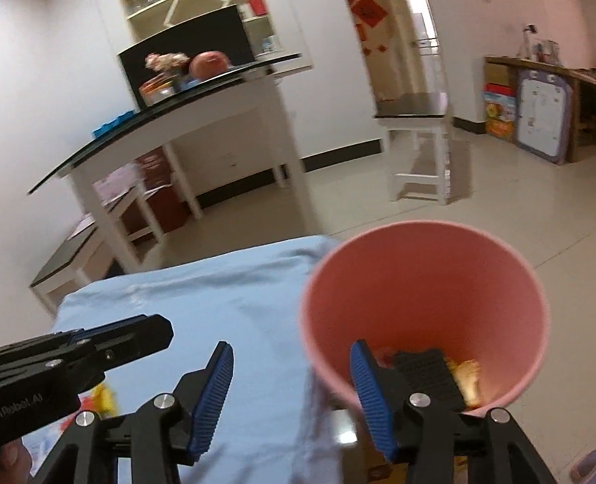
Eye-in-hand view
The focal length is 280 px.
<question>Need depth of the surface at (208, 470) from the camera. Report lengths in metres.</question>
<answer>0.15</answer>
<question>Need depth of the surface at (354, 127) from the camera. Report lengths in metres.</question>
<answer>1.90</answer>
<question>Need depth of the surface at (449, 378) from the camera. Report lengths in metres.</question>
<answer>0.28</answer>
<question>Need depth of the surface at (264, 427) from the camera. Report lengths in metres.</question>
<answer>0.17</answer>
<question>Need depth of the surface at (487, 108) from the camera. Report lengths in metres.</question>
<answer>1.86</answer>
